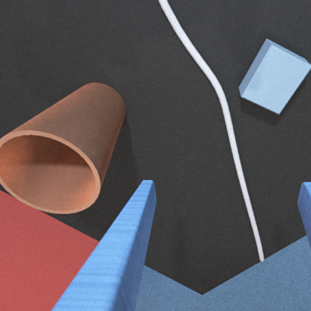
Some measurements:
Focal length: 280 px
What's the difference between how far the spot at (0, 274) is and how far the block at pixel (273, 76) is from the camera (mm)? Tell me briefly.
The spot at (0, 274) sits 337 millimetres further back.
Can you tell me whether the spot at (65, 165) or the spot at (140, 197) is closer to the camera? Tell me briefly.
The closer one is the spot at (140, 197).
What's the range from the camera to the cup at pixel (54, 163) (mm)? Tell me briefly.
It's about 235 millimetres away.
What's the camera's distance to the spot at (66, 65) (mm)? Tell me briefly.
Roughly 259 millimetres.
